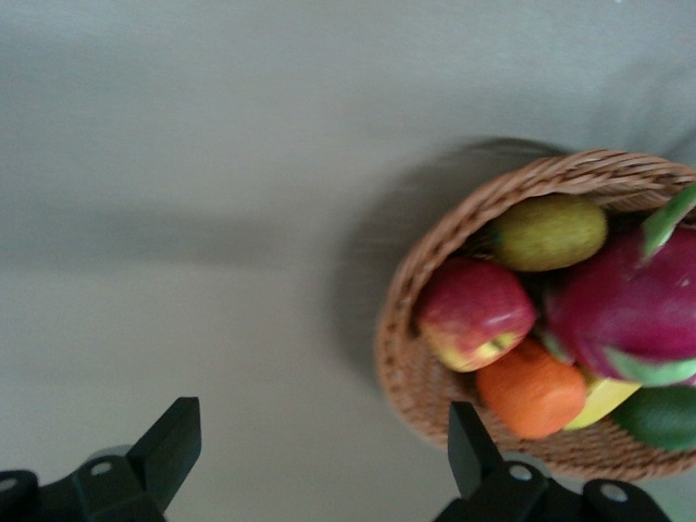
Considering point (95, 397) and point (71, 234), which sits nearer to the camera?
point (71, 234)

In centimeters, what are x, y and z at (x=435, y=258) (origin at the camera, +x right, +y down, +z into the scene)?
(4.8, -0.4, 24.3)

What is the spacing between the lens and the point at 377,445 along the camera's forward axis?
0.403 metres

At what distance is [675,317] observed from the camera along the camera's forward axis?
227mm

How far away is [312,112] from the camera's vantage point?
266 mm

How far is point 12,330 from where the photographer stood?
1.042 feet

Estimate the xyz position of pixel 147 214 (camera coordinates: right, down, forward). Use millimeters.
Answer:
(-140, -35, 287)

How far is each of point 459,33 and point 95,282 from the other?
0.984 feet

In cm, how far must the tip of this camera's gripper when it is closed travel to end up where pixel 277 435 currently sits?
24.9

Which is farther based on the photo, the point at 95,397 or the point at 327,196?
the point at 95,397

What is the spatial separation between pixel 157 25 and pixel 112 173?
0.314ft

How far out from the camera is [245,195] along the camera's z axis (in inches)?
11.29

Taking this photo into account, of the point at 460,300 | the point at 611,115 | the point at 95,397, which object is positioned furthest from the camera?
the point at 95,397

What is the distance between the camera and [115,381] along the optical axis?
0.346 meters

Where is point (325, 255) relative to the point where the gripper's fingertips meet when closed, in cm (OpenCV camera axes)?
(-0.9, -7.0, 14.6)

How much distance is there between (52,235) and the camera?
28.8 centimetres

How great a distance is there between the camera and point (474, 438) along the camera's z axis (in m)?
0.124

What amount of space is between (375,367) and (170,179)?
218mm

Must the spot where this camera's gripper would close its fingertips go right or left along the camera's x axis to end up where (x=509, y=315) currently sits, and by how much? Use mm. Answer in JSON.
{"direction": "right", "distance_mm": 105}

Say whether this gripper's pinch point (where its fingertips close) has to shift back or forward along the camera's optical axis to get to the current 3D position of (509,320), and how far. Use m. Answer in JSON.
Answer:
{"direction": "forward", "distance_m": 0.087}

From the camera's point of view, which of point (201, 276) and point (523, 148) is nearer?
point (523, 148)

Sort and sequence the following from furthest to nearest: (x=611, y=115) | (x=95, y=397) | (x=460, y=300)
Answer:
1. (x=95, y=397)
2. (x=611, y=115)
3. (x=460, y=300)

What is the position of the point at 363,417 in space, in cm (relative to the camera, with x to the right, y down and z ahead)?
(1.1, 13.9, 38.5)

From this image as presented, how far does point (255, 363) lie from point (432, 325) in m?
0.162

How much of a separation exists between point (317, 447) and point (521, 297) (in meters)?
0.250

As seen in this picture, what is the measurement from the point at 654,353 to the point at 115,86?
35.0 centimetres

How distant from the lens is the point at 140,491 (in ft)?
0.297
